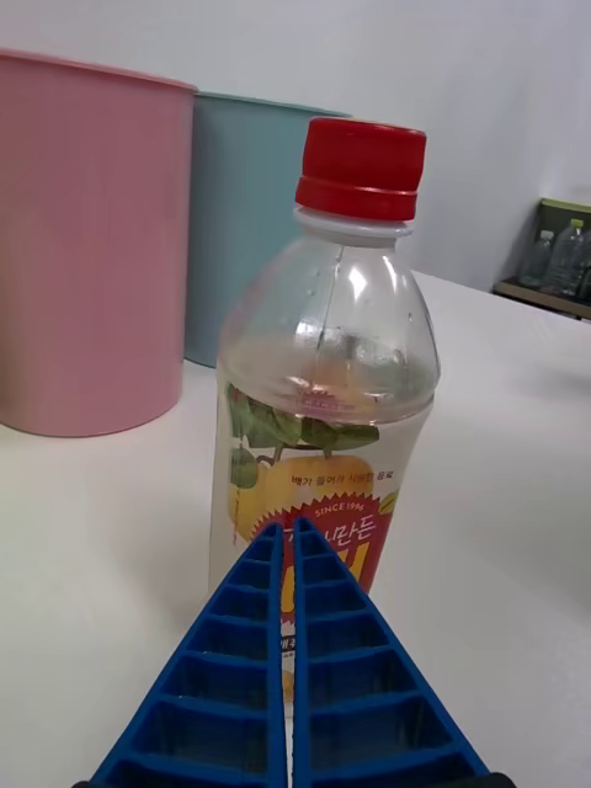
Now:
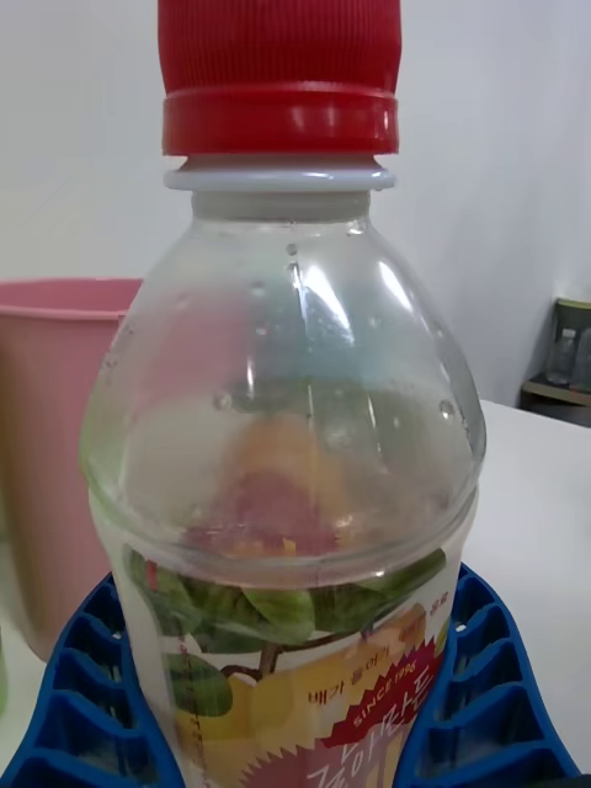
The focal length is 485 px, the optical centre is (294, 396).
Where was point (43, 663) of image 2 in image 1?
[3, 424]
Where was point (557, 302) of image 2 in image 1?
[540, 202]
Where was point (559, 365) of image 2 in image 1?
[533, 267]
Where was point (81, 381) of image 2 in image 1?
[21, 128]
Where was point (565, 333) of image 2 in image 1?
[543, 234]
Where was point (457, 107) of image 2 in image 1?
out of view
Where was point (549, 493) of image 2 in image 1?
[486, 350]
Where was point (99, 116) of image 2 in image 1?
out of view
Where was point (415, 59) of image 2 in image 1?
out of view
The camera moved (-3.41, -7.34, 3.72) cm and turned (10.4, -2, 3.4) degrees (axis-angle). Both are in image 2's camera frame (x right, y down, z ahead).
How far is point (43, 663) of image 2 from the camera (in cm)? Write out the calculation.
Match in image 1: (3, 424)
Lens distortion: small
With the camera's turn undone = (3, 424) rotated by (-10.4, 2, -3.4) degrees = (22, 530)
Shift in y = 530 - 663 = -133 px
Pixels from centre = 530 - 396 = 134 px
Depth = (focal length · move down - pixels from centre · move ahead) / shift = (485 · (-7.34) - 134 · 3.72) / (-133) = (-3559.9 - 498.48) / (-133) = -4058.38 / (-133) = 30.5 cm
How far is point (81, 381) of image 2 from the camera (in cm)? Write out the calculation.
Match in image 1: (21, 128)
Lens distortion: small
With the camera's turn undone = (21, 128) rotated by (-10.4, 2, -3.4) degrees = (50, 251)
Shift in y = 251 - 381 = -130 px
Pixels from centre = 251 - 396 = -145 px
Depth = (focal length · move down - pixels from centre · move ahead) / shift = (485 · (-7.34) - (-145) · 3.72) / (-130) = (-3559.9 - (-539.4)) / (-130) = -3020.5 / (-130) = 23.2 cm
